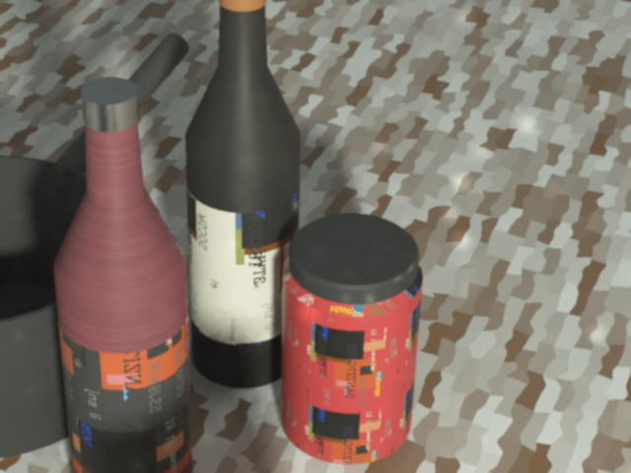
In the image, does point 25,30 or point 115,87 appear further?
point 25,30

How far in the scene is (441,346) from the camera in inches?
44.33

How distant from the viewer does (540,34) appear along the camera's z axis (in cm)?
153.1

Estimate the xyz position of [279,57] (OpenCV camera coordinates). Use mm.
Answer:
(-35, -173, 1480)

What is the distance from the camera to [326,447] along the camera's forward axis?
3.307ft

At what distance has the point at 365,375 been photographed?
97.0 cm

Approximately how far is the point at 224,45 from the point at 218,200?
0.338 feet

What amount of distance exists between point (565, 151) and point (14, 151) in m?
0.483

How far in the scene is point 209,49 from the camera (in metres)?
1.489

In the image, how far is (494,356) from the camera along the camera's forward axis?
1118 mm

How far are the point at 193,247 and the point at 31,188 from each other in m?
0.158

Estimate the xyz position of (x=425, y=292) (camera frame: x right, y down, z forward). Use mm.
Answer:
(85, 43, 1179)

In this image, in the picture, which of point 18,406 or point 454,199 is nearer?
point 18,406

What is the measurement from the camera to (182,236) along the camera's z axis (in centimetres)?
123.2

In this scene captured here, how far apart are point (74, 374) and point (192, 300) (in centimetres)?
17.8

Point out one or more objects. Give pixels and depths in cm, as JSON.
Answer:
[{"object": "bottle", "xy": [122, 306], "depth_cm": 85.8}]

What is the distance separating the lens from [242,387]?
108.2 centimetres

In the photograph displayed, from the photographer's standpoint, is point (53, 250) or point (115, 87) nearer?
point (115, 87)
